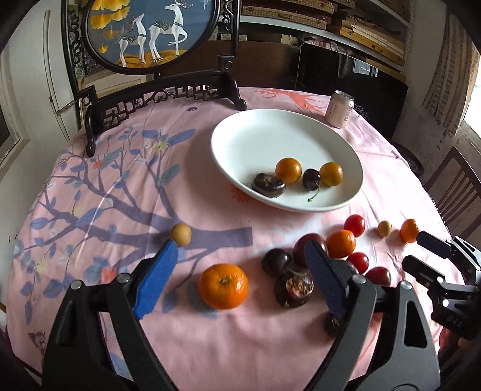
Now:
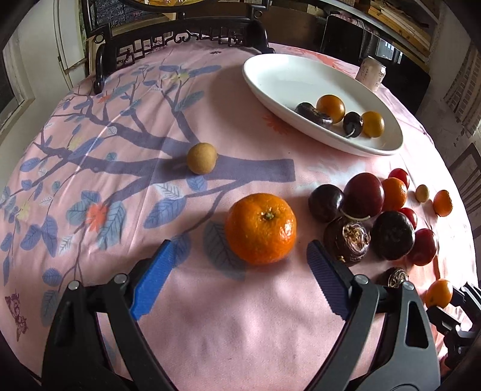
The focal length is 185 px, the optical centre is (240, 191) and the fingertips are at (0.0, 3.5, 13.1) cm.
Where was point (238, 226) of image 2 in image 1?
[205, 288]
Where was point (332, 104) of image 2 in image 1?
[287, 168]
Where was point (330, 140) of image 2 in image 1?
[282, 207]
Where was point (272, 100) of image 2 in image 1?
[232, 178]
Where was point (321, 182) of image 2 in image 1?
[275, 243]
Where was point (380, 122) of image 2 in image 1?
[338, 172]
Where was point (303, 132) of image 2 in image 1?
[260, 201]
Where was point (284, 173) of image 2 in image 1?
[244, 239]
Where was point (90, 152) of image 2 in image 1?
[94, 222]
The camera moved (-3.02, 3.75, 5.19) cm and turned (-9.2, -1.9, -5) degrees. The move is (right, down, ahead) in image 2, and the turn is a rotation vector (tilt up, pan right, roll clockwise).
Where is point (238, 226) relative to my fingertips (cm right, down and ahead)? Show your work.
Same point in image 1: (205, 288)
Lens distortion: too large to triangulate
Depth by eye ≈ 10.2 cm
Right of the camera = (x - centre x) * depth / focal length = (238 - 240) * 10.2 / 185 = -0.1 cm
Down from the camera = (y - centre y) * depth / focal length = (226 - 191) * 10.2 / 185 = 1.9 cm
From the fingertips = (right, down, depth) - fingertips = (-0.1, 1.9, 10.2) - (0.0, 3.5, 13.1) = (-0.1, -1.6, -2.9) cm
Is that point where the fingertips would close? no
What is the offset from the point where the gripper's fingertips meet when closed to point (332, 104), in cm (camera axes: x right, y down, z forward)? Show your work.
Same point in image 1: (287, 168)
Lens distortion: too large to triangulate
Depth by eye ≈ 17.8 cm
Right of the camera ≈ 10.6 cm
Down from the camera ≈ -10.0 cm
From the fingertips = (right, down, depth) - fingertips = (10.6, -10.0, 17.8) - (0.0, 3.5, 13.1) = (10.6, -13.5, 4.7) cm
Is that point where the fingertips would close? no
